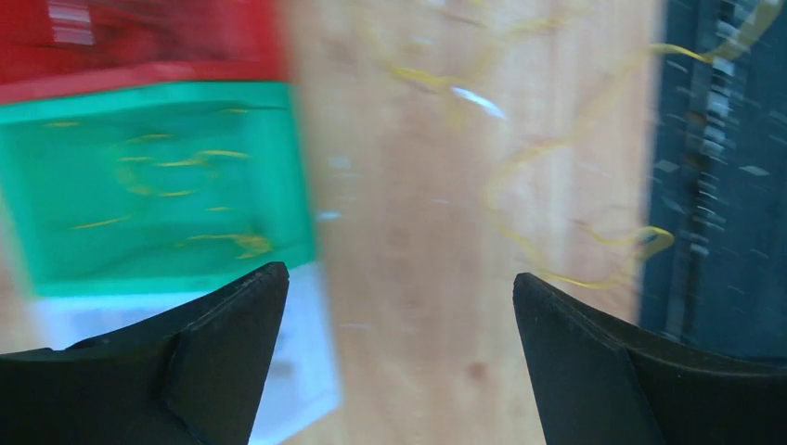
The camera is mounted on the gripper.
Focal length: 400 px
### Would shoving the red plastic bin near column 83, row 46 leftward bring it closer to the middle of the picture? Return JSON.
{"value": "no"}

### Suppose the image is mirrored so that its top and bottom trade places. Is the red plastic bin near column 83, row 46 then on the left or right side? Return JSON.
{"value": "left"}

